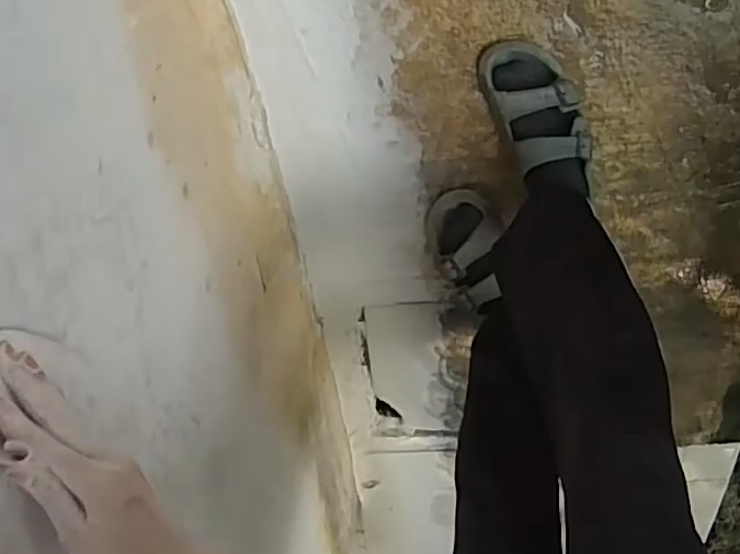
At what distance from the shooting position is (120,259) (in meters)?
0.485

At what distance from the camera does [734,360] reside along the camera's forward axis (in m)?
1.072

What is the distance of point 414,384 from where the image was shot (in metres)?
1.198

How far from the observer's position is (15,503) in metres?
0.329

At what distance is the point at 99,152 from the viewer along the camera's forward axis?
46.8cm

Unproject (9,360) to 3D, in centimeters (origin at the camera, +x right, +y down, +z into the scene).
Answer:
(-19.5, 4.0, 32.8)

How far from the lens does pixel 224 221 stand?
707 millimetres

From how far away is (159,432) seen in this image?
0.515 m

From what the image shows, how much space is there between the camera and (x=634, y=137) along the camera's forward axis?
90.3 cm

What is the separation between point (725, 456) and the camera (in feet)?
3.881

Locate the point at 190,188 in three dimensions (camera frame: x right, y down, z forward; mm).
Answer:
(-168, -88, 630)

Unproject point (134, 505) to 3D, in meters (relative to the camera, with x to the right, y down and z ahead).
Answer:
(-0.126, 0.122, 0.333)
